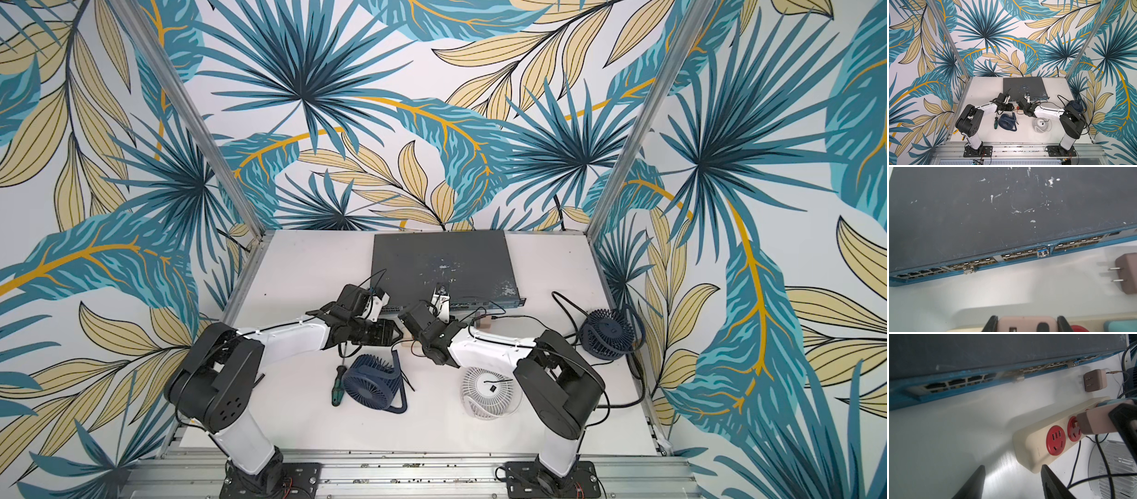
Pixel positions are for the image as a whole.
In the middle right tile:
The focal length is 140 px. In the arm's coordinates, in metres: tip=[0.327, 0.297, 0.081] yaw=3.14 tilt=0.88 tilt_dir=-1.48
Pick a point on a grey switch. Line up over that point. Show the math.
Grey switch: pixel (1024, 188)
Where the gripper would land: (1027, 323)
Offset right in the image ≈ -0.007 m
Offset up in the image ≈ 0.146 m
Image right, in the arm's axes = (cos(yaw), sin(yaw)) = (cos(3.14), sin(3.14)) = (-1.000, 0.002)
Image up, in the arm's axes = (-sin(yaw), cos(yaw)) = (-0.002, -1.000)
Move = offset right · image right + offset up · image up = -0.007 · (-1.000, 0.002) + 0.146 · (-0.002, -1.000) = (0.007, -0.146) m
Goal = tip + move = (0.327, 0.297) + (0.007, -0.146) = (0.334, 0.151) m
Distance to move = √(0.007² + (-0.146)²) = 0.146 m
Lined up before moving (within 0.02 m)? 0.146 ≥ 0.02, so no
